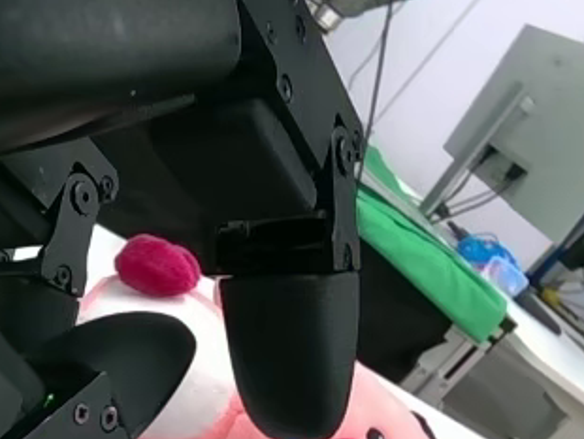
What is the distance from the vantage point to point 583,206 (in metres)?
1.447

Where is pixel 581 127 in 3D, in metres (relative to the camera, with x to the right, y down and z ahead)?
(0.565, -0.179, 1.507)

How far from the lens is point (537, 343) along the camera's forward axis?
4.257 ft

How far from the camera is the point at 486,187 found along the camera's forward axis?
1693 mm

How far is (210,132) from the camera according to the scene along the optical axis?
12.2cm

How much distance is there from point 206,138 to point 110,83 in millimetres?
48

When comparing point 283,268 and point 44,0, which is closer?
point 44,0

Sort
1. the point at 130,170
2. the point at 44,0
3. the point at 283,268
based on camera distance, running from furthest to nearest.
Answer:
the point at 130,170 > the point at 283,268 > the point at 44,0

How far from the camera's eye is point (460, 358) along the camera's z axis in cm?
111.5

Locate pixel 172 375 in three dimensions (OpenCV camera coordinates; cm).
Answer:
(-2.1, 2.7, 12.7)

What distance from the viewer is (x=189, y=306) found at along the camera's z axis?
11.63 inches

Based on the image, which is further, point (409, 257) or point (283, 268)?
point (409, 257)

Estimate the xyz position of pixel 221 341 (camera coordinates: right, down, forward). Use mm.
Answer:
(-28, 49, 294)

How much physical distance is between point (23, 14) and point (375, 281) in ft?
3.203

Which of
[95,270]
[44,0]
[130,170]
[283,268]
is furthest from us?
[130,170]

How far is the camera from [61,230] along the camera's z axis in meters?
0.144

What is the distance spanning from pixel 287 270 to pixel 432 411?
680 millimetres

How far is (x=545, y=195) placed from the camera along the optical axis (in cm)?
153.5

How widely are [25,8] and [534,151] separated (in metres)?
1.619

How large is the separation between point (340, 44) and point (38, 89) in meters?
2.176

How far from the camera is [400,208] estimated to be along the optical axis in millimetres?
1169

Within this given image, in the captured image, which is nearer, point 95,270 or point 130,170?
point 95,270

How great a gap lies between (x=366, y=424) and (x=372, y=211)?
28.07 inches
